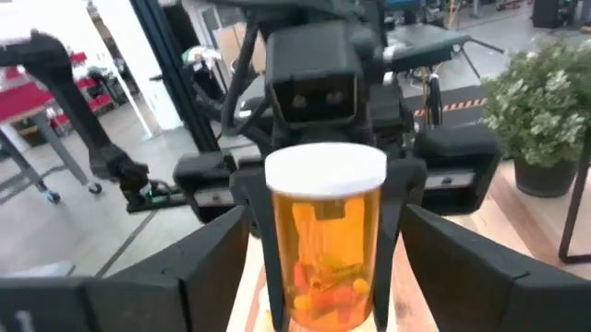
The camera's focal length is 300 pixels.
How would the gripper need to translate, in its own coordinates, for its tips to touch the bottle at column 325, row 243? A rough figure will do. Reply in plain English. Move 1 mm to the left, 9 mm down and 3 mm back.
